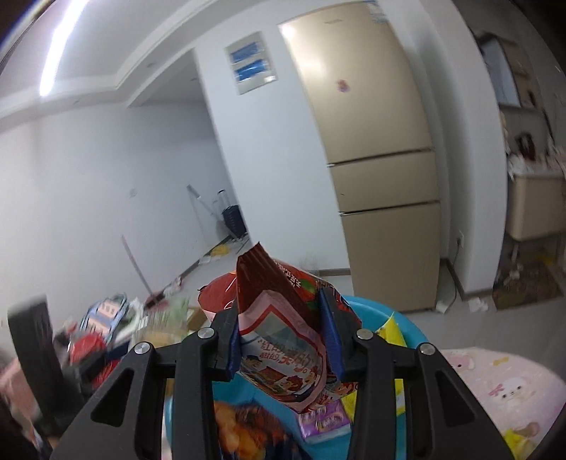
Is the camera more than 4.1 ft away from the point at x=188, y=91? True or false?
True

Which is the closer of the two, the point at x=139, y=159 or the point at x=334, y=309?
The point at x=334, y=309

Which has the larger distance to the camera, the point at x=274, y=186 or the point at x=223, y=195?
The point at x=223, y=195

